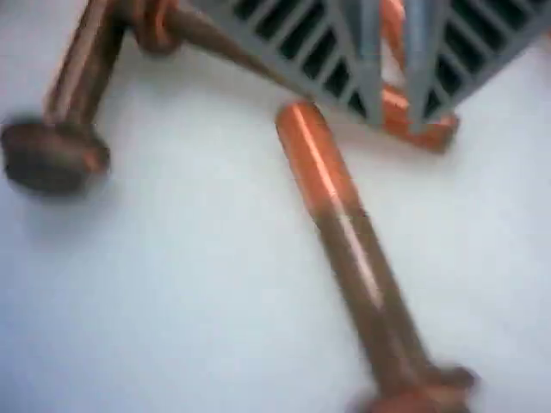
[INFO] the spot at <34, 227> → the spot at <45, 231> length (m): 0.005
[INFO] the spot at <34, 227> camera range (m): 0.186
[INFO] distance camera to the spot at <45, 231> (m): 0.187
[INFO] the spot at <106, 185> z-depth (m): 0.176
